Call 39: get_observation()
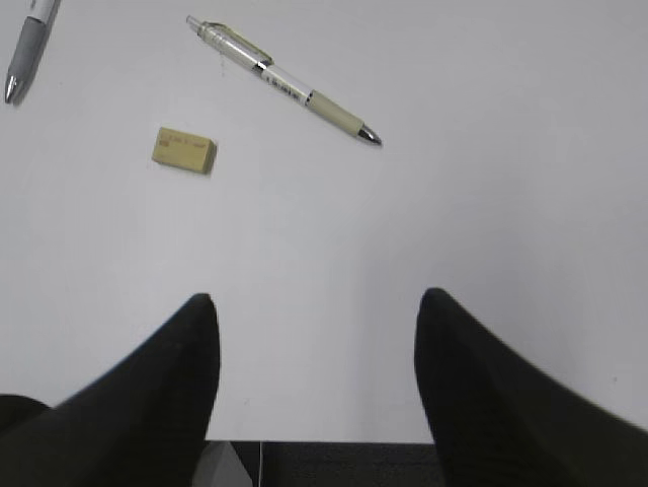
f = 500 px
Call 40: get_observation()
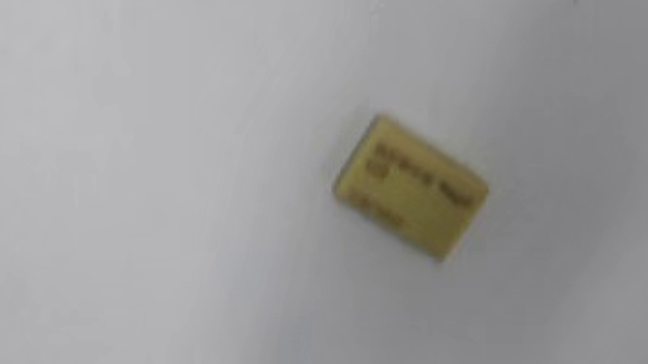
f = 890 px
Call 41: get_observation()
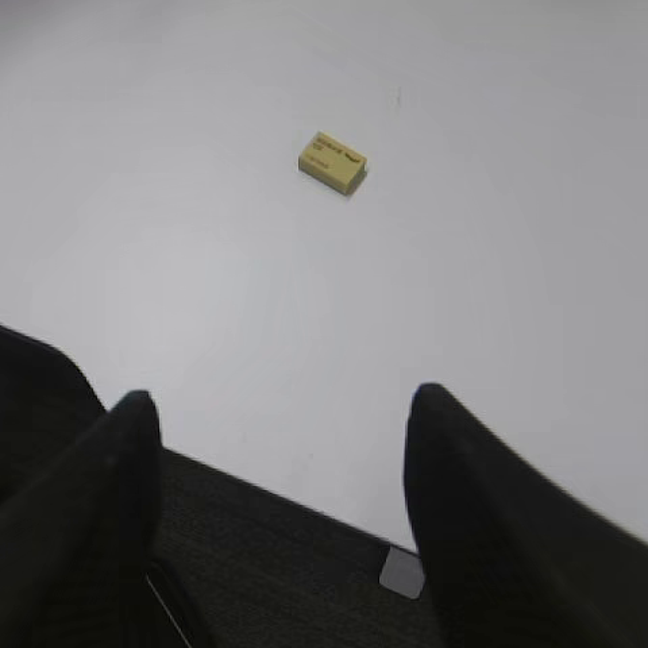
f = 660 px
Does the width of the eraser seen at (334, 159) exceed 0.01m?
yes
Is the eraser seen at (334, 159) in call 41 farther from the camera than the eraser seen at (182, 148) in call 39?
yes
